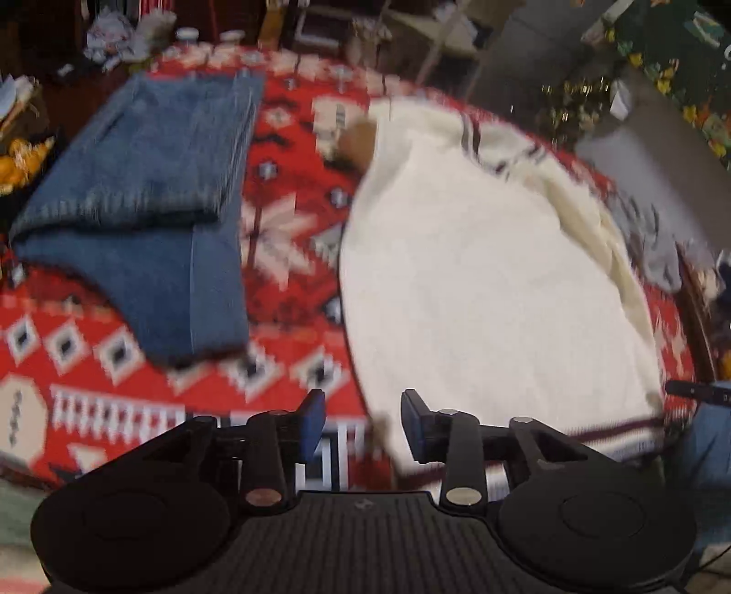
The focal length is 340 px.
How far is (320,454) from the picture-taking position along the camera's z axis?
0.190 m

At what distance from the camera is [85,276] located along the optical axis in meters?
0.160

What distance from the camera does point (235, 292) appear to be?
18.4 centimetres

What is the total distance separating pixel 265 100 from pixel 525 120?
171.1 centimetres

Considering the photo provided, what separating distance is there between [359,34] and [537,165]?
1527 millimetres

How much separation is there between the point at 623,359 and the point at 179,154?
0.488m

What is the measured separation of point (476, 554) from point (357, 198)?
0.250 m

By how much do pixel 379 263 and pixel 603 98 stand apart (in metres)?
1.742

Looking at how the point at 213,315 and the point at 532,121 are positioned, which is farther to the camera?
the point at 532,121

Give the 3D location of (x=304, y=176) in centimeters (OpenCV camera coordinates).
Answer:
(-5.2, -12.5, 27.7)

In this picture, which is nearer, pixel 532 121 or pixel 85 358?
pixel 85 358

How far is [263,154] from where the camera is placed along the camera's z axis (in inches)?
10.79

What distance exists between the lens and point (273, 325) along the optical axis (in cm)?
21.4

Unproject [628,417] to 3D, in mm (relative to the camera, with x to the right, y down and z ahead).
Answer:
(292, 109, 280)

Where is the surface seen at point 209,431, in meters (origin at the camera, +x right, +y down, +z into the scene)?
(-0.043, 0.032, 0.085)

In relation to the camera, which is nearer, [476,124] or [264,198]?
[264,198]

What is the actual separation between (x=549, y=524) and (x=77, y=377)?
9.34 inches

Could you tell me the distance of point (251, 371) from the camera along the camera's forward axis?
0.197 m

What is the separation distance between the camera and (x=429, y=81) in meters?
1.531

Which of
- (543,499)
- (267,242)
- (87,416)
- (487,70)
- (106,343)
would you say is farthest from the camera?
(487,70)

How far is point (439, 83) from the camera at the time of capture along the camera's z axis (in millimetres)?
1521

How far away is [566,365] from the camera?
27.6cm

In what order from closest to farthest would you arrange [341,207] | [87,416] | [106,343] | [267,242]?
[87,416]
[106,343]
[267,242]
[341,207]
